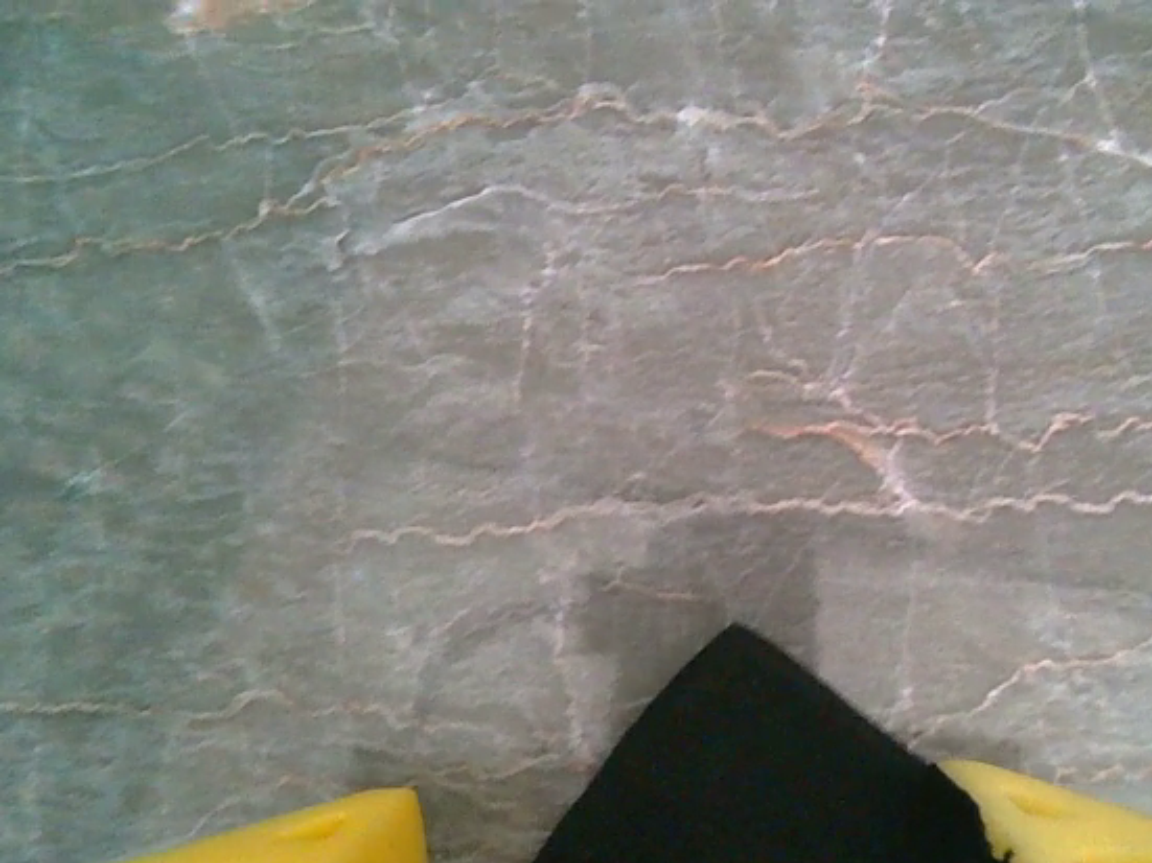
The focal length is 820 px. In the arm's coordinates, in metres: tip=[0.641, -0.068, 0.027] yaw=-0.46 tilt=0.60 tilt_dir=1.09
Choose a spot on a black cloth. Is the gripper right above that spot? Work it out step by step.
Black cloth: at (759, 851)
Going straight down, the gripper lands at: (669, 799)
Error right in the image ≈ 0.011 m
Error up in the image ≈ -0.006 m
Image right, in the arm's axes = (cos(yaw), sin(yaw)) = (cos(-0.46), sin(-0.46)) = (0.896, -0.444)
Image up, in the arm's axes = (-sin(yaw), cos(yaw)) = (0.444, 0.896)
Move = error right × image right + error up × image up = 0.011 × (0.896, -0.444) + (-0.006) × (0.444, 0.896) = (0.007, -0.010) m
Target = tip + move = (0.641, -0.068) + (0.007, -0.010) = (0.648, -0.078) m
Distance to move = √(0.007² + (-0.010)²) = 0.012 m
Lined up (within 0.02 m)? 0.012 < 0.02, so yes
